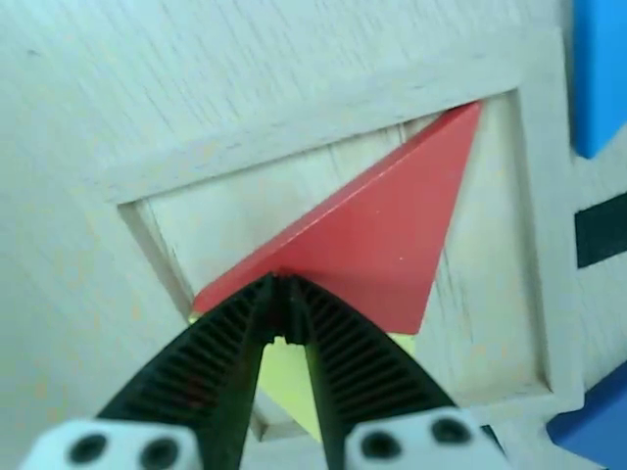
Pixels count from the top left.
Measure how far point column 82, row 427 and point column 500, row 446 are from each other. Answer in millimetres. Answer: about 154 mm
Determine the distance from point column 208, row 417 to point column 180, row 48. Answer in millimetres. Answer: about 82 mm
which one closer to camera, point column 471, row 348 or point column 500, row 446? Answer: point column 471, row 348
